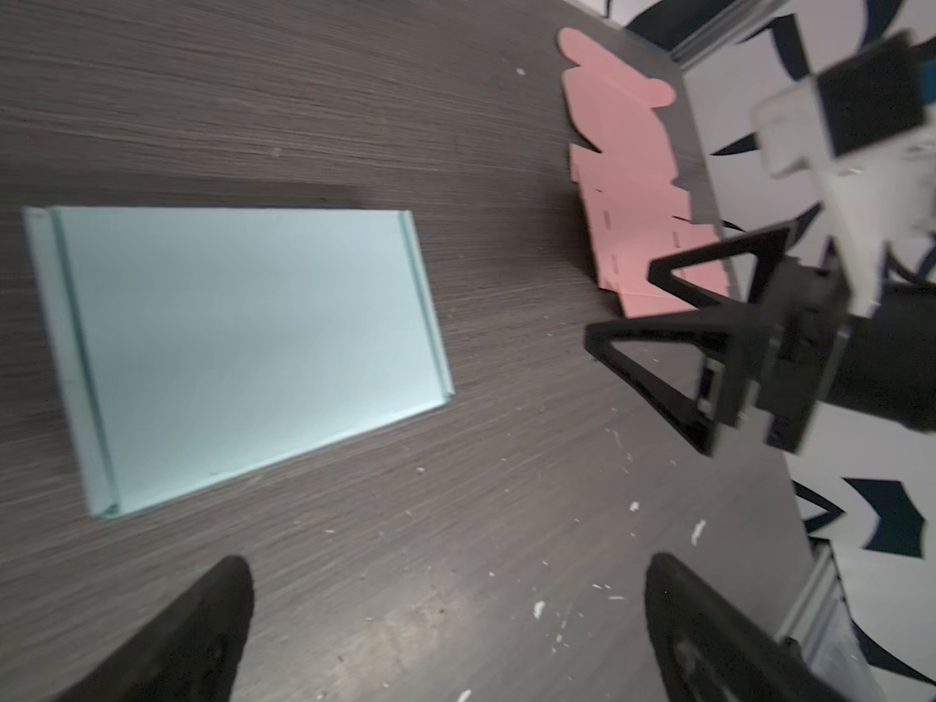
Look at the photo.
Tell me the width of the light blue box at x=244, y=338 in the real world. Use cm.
10.3 cm or so.

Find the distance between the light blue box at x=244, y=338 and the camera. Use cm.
The light blue box at x=244, y=338 sits about 17.1 cm away.

